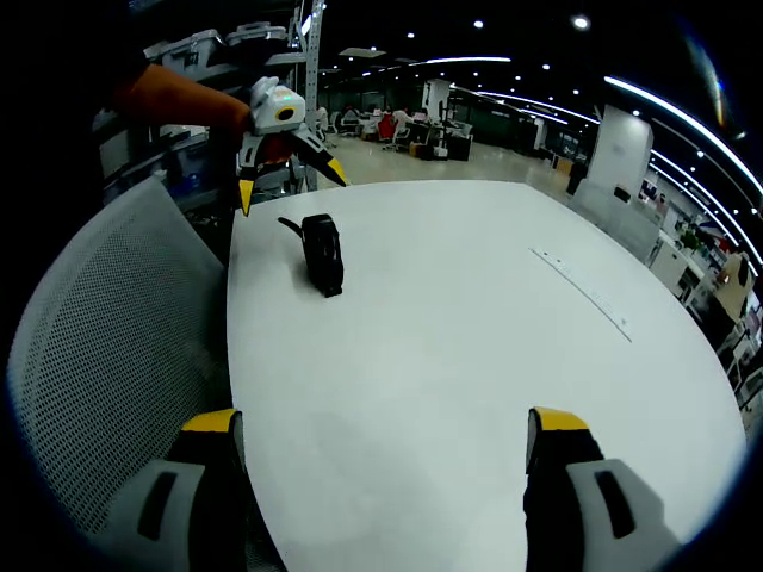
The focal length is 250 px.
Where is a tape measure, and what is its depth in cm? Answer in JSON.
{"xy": [324, 253], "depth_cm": 31.0}
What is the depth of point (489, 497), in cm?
15.4
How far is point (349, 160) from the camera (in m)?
3.677
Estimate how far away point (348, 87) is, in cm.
459.4
